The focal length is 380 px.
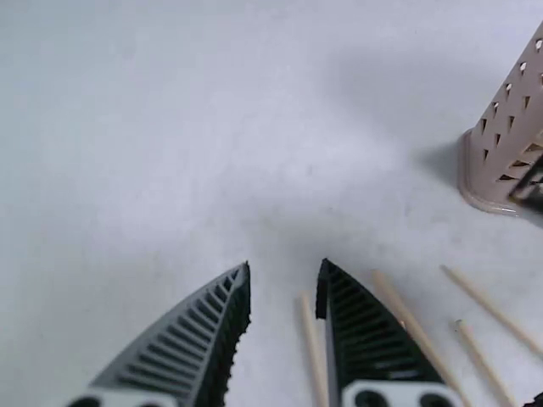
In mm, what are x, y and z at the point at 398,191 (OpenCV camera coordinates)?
(88, -9, 269)

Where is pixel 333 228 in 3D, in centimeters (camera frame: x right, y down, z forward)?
(4.1, 1.6, 25.6)

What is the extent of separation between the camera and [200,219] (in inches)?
10.26

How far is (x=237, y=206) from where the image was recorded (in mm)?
265

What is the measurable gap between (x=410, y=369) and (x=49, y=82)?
1.168 ft

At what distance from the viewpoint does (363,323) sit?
0.320 ft

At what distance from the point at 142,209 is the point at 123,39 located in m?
0.183

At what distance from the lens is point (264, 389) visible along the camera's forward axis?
209 millimetres

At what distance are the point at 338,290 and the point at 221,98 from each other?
23.8 centimetres

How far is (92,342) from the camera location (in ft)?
0.730

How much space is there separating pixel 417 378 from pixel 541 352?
0.190 metres

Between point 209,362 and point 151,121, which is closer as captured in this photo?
point 209,362

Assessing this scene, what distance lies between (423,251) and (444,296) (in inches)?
1.18

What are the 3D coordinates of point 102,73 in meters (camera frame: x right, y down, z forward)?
(-0.146, -0.112, 0.330)

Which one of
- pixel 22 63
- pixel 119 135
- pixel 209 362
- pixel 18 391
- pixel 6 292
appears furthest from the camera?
pixel 22 63

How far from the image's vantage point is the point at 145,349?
0.088m

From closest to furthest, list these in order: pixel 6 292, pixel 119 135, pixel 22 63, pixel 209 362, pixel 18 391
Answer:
pixel 209 362, pixel 18 391, pixel 6 292, pixel 119 135, pixel 22 63

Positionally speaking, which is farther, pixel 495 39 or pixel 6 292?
pixel 495 39

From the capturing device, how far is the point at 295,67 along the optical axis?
331 millimetres

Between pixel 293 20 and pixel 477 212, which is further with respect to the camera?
pixel 293 20

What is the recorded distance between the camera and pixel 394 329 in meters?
0.095

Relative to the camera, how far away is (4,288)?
239 mm
